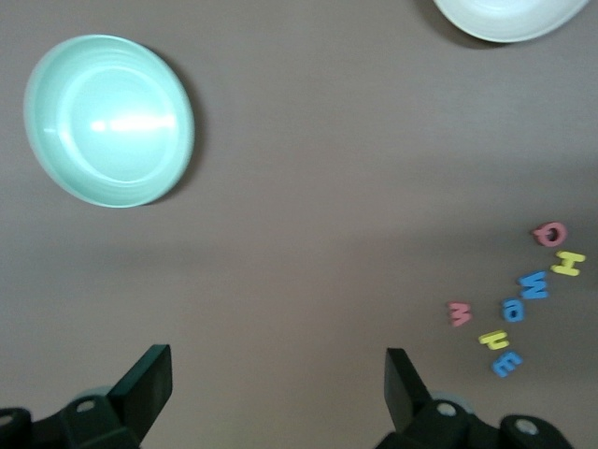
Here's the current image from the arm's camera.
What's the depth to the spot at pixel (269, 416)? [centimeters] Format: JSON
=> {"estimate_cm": 55.2}
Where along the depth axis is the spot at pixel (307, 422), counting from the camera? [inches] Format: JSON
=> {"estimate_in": 21.7}
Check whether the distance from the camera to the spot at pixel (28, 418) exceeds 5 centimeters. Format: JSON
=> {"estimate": true}
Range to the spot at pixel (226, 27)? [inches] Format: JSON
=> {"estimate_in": 16.8}
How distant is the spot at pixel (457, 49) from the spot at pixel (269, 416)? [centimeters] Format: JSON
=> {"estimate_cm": 56.6}
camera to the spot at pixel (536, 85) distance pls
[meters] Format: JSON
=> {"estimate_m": 0.430}
